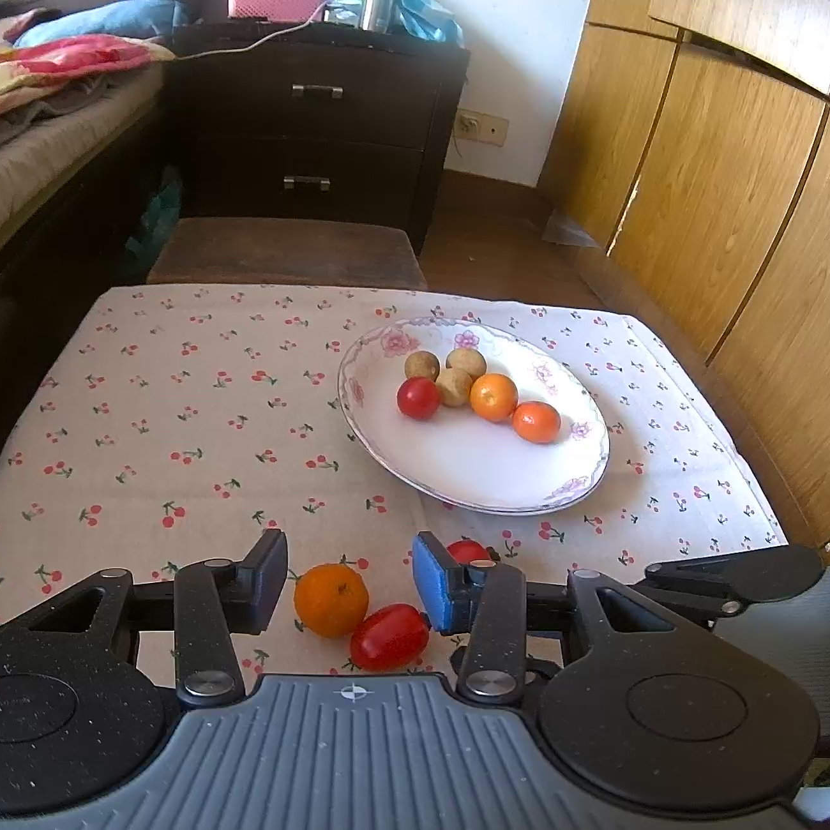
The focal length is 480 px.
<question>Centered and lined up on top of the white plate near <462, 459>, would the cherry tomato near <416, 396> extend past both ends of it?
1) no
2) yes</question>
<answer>1</answer>
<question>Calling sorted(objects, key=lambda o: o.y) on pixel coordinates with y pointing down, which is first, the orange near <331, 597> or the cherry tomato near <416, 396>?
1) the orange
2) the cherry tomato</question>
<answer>2</answer>
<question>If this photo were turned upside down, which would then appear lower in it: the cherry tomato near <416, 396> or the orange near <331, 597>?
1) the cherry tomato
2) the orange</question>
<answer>1</answer>
